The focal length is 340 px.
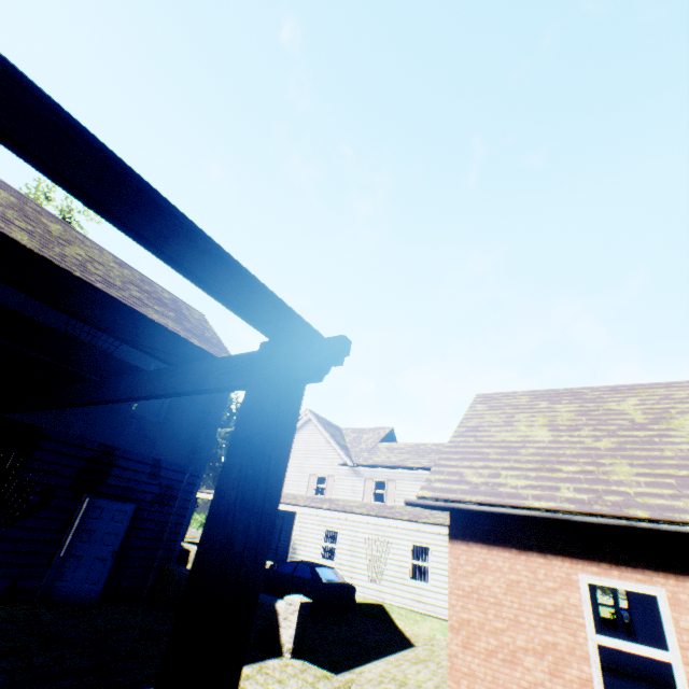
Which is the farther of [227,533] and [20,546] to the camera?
[20,546]

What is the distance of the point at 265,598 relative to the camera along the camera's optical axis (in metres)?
8.07

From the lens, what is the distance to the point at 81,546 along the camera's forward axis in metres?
8.43

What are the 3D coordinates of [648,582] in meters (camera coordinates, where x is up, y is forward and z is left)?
(-3.51, 5.07, -4.48)

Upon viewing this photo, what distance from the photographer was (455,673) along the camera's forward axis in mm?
5703

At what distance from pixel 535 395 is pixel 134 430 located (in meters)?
12.6

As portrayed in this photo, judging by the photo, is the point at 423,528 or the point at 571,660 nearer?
the point at 571,660

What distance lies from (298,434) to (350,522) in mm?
12279

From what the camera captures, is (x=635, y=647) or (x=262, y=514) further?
(x=635, y=647)

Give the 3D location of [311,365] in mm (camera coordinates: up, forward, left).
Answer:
(-79, 1295, 123)

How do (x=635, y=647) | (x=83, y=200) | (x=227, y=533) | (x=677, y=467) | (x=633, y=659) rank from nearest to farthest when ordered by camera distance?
(x=83, y=200) < (x=227, y=533) < (x=635, y=647) < (x=677, y=467) < (x=633, y=659)

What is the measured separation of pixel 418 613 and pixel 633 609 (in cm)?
773

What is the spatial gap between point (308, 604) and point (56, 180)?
9.30m

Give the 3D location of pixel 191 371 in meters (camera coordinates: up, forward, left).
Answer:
(-0.14, 1.73, 0.77)

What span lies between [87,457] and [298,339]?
10.3 meters

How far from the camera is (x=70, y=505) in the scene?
8477mm

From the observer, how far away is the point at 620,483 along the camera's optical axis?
6113 mm

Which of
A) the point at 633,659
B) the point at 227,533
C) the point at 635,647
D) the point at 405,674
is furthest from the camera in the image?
the point at 633,659

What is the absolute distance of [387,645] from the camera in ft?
36.2

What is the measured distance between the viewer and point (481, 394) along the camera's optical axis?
12.8 m

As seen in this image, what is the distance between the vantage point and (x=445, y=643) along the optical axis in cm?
1216

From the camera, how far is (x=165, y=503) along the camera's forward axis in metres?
10.4

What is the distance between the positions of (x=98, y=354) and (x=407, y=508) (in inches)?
858
